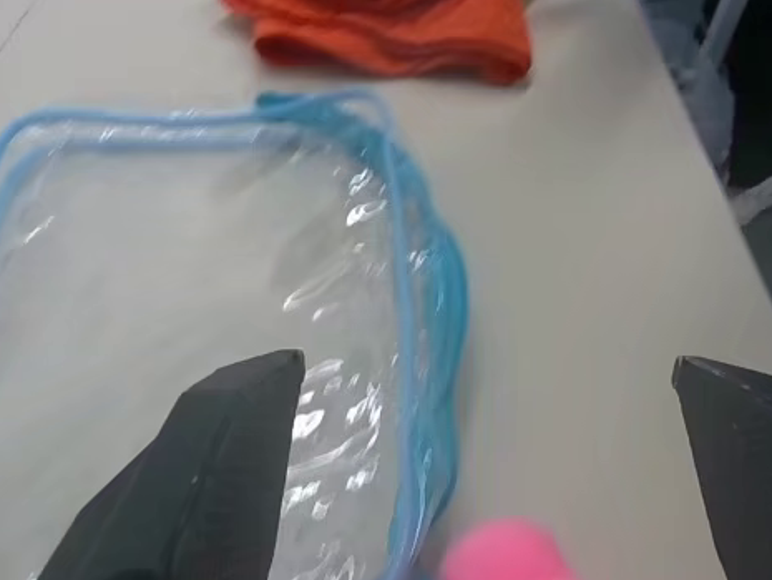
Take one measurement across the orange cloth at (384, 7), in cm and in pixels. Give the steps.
Actual span ≈ 18.9 cm
Endpoints: (228, 7), (523, 7)
Span in the image = 523 - 228 = 295 px
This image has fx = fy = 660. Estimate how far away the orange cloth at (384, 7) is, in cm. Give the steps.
Distance from the camera = focal length · actual span / span in the image = 660 · 18.9 / 295 = 42.3 cm
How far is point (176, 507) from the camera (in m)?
0.062
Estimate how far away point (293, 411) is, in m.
0.099
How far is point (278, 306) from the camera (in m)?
0.276
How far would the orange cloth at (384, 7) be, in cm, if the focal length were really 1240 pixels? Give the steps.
Distance from the camera = focal length · actual span / span in the image = 1240 · 18.9 / 295 = 79.4 cm
